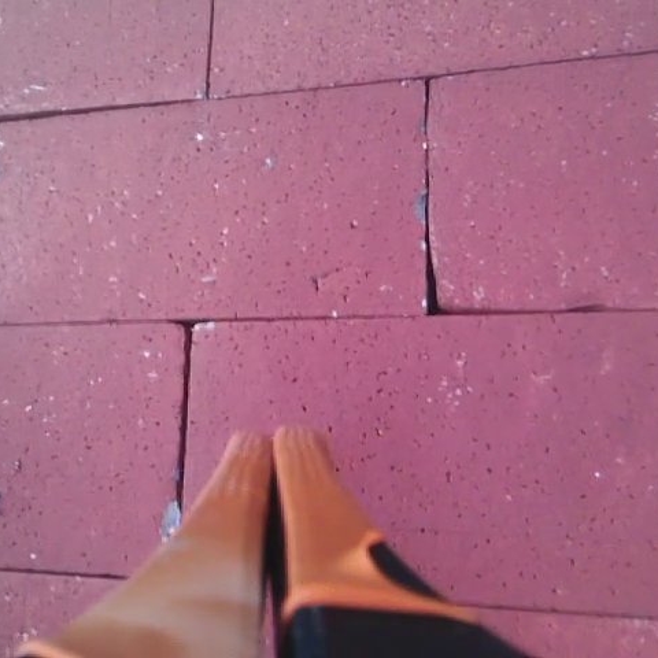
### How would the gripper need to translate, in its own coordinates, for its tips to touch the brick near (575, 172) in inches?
Right 5.2 inches, up 0.8 inches, forward 7.8 inches

